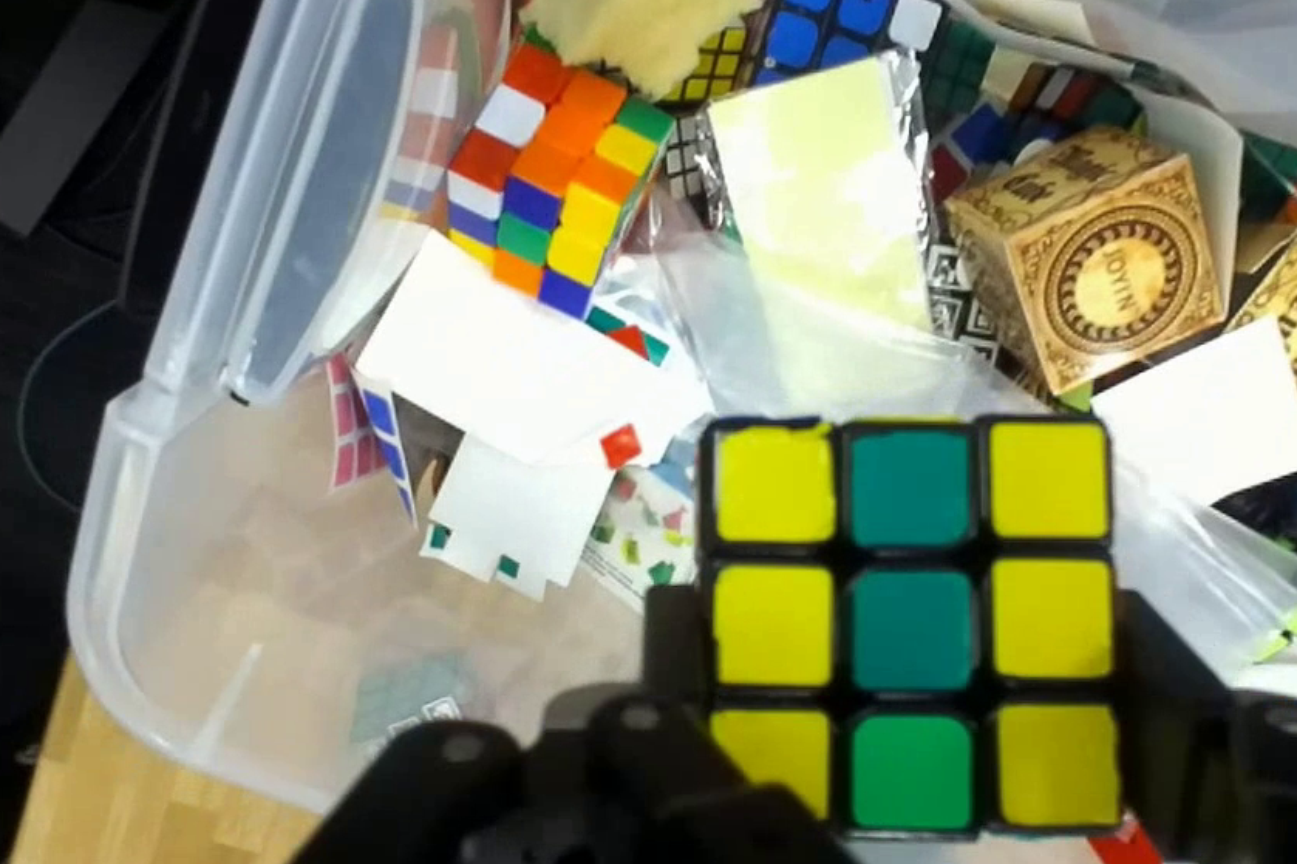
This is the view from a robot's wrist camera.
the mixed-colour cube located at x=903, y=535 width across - 5.2 cm
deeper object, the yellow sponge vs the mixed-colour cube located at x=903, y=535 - The yellow sponge
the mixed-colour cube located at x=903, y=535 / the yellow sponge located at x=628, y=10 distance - 27.1 cm
